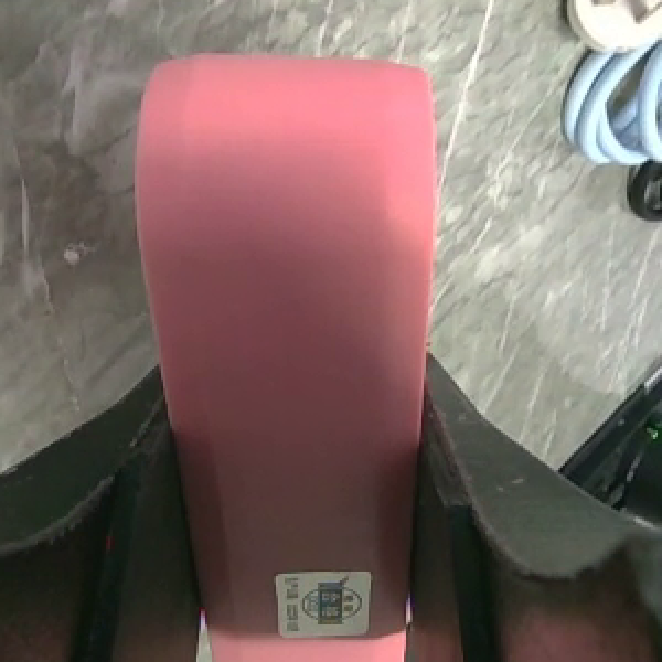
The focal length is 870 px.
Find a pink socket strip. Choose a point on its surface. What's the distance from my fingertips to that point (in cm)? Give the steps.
Where the fingertips would meet: at (315, 362), depth ≈ 14.9 cm
Pink socket strip: at (287, 171), depth ≈ 8.6 cm
Forward = object depth - fingertip depth = 8.6 - 14.9 = -6.3 cm
Right of the fingertips ≈ 0.0 cm
Down from the fingertips ≈ -2.6 cm
Distance = √(forward² + right² + down²) = √((-6.3)² + 0.0² + (-2.6)²) = 6.8 cm
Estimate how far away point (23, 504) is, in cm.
7.9
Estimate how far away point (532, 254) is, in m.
0.367
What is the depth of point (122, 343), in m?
0.214
